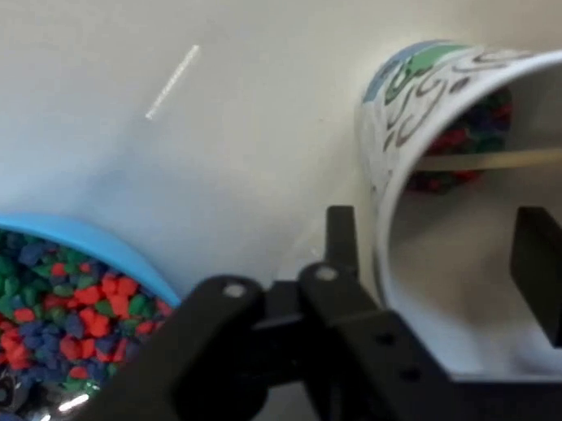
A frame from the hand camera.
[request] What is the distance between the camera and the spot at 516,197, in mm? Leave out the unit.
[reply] 247
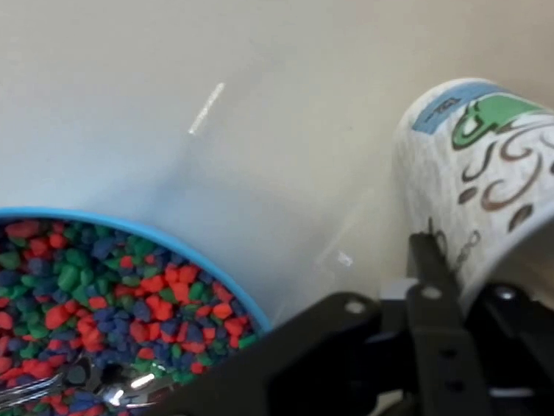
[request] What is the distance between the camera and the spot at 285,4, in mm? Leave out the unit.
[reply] 223
